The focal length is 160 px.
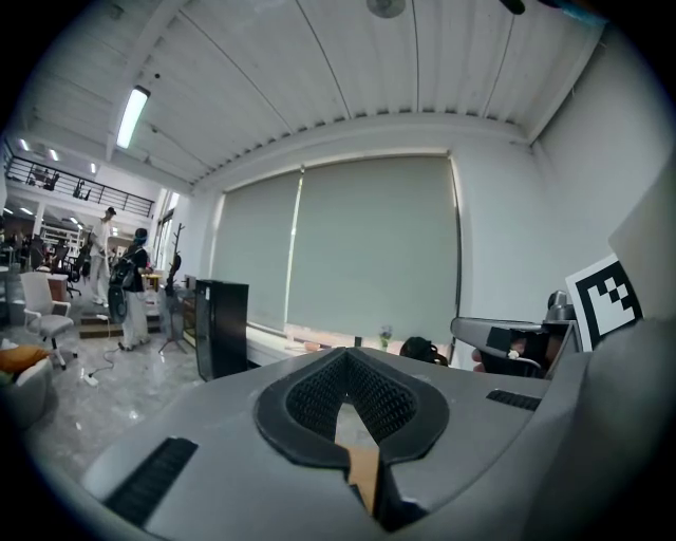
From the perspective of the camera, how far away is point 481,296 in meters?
1.005

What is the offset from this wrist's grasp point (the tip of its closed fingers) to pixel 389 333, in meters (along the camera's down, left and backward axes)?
(0.477, -0.376, -1.120)

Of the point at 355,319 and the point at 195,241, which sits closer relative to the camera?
the point at 355,319

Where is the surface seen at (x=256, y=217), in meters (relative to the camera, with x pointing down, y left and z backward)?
(-0.723, 1.202, -2.007)

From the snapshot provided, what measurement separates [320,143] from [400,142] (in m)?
0.893

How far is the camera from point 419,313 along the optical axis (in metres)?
1.289

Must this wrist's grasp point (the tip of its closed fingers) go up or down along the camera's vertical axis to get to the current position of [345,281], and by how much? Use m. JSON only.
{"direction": "down", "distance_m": 0.069}

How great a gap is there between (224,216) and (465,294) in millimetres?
3445

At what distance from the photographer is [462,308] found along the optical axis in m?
1.160

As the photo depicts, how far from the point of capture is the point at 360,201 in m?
1.544

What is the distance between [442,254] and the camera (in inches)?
49.96

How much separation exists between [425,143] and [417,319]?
1.724m

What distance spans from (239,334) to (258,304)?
0.568m

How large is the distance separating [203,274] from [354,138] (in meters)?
2.959

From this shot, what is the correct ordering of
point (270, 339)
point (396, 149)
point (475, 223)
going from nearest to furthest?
point (475, 223) < point (396, 149) < point (270, 339)

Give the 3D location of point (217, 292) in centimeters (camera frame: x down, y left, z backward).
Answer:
(19.6, 105.3, -113.2)

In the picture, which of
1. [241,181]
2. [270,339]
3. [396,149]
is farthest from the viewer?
[241,181]

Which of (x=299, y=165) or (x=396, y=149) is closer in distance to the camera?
(x=396, y=149)

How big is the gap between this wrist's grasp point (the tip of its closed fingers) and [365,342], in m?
1.581

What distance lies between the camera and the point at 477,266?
1.034 metres

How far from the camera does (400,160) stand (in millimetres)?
1444

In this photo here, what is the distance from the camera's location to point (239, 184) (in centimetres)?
215.3

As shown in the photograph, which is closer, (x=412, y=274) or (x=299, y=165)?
(x=412, y=274)

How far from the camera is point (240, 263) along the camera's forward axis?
2034mm

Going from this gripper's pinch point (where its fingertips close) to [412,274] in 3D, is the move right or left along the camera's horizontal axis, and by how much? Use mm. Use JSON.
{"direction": "right", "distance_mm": 608}

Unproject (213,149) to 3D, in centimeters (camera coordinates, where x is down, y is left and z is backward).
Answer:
(-174.9, 187.8, -161.9)

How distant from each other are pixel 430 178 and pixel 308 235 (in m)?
1.394
